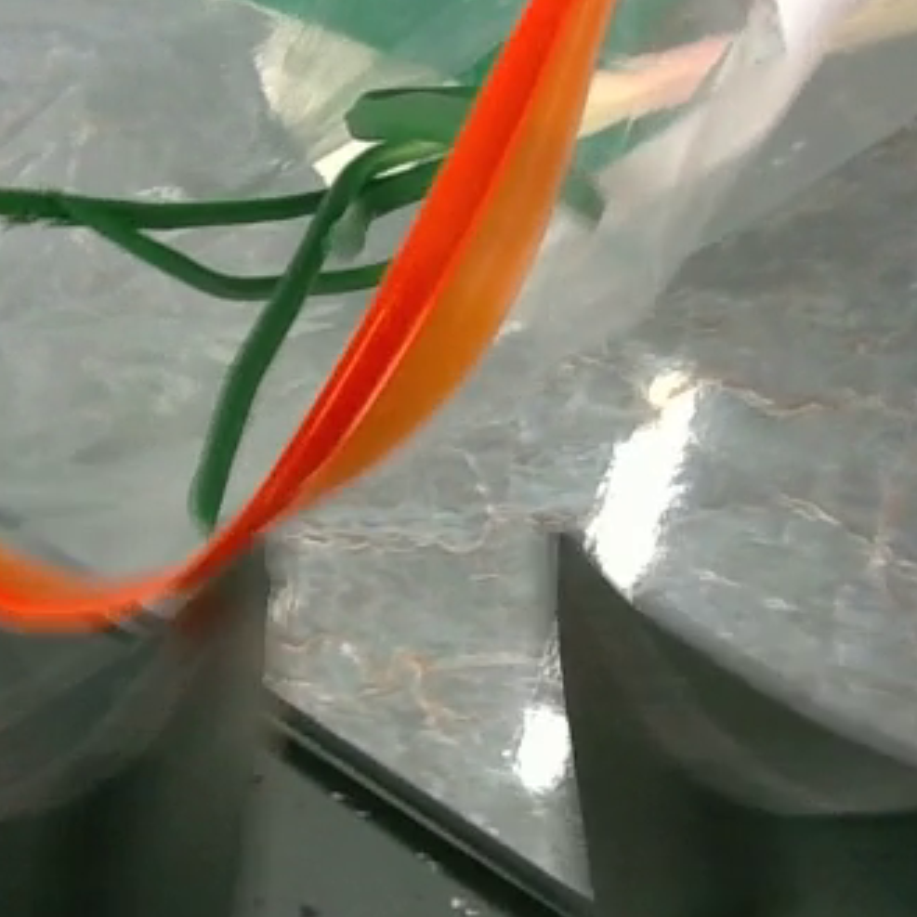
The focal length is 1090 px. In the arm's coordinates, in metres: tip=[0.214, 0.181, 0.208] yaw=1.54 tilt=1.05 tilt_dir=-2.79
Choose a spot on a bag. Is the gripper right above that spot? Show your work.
Bag: at (204, 160)
Spot straight below the gripper: (790, 510)
Gap right in the picture ≈ -0.223 m
Gap up in the picture ≈ 0.138 m
Picture right, in the arm's axes = (cos(yaw), sin(yaw)) = (cos(1.54), sin(1.54)) = (0.031, 1.000)
Picture up, in the arm's axes = (-sin(yaw), cos(yaw)) = (-1.000, 0.031)
Move = gap right · picture right + gap up · picture up = -0.223 · (0.031, 1.000) + 0.138 · (-1.000, 0.031) = (-0.145, -0.219) m
Goal = tip + move = (0.214, 0.181) + (-0.145, -0.219) = (0.069, -0.038) m
Distance to move = √((-0.145)² + (-0.219)²) = 0.263 m
Lined up (within 0.02 m)? 0.263 ≥ 0.02, so no
